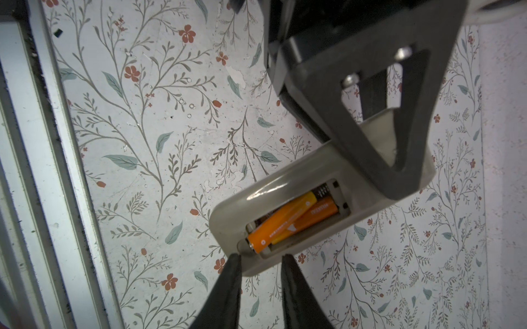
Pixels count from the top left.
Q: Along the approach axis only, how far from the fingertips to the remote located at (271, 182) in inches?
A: 0.8 inches
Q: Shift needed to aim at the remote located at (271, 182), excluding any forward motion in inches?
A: right by 0.2 inches, up by 1.4 inches
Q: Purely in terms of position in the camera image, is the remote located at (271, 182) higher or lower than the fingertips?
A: higher
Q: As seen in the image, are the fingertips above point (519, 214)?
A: no
